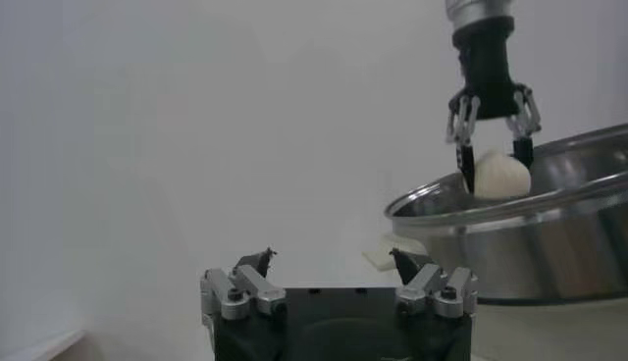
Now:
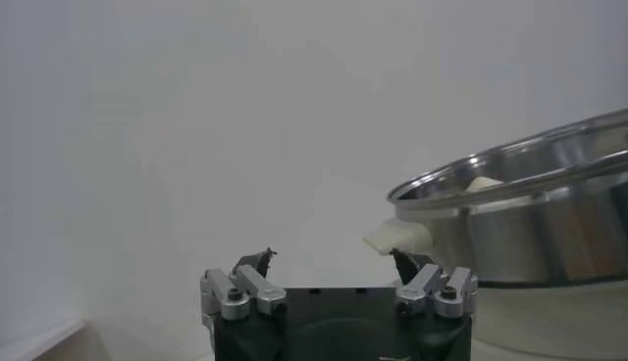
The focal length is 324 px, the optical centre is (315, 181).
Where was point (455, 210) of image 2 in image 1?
[451, 228]
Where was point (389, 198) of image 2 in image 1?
[386, 213]
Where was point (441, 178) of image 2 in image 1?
[436, 191]
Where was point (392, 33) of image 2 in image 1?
[389, 46]
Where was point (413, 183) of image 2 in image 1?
[410, 197]
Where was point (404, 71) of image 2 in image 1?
[402, 82]
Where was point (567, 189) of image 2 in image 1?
[559, 211]
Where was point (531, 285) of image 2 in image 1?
[525, 303]
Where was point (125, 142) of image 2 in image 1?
[126, 153]
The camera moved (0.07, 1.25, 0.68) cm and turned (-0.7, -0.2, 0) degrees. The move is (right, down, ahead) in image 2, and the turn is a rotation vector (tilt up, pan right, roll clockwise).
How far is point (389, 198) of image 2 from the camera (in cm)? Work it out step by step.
In image 1: (386, 213)
Lens distortion: small
Corrected for the turn = (386, 213) rotated by (0.7, 0.2, 0) degrees = (387, 209)
Shift in y = 209 - 198 = 11 px
Pixels from centre = 209 - 181 = 28 px
Depth = (focal length * move down - pixels from centre * move ahead) / shift = (324 * 1.25 - 28 * 0.68) / 11 = (405 - 19.04) / 11 = 385.96 / 11 = 35.1 cm
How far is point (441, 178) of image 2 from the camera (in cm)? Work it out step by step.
In image 1: (436, 191)
Lens distortion: small
Corrected for the turn = (436, 191) rotated by (0.7, 0.2, 0) degrees = (437, 187)
Shift in y = 187 - 178 = 9 px, too small to triangulate
Estimated depth ≈ 42.9 cm
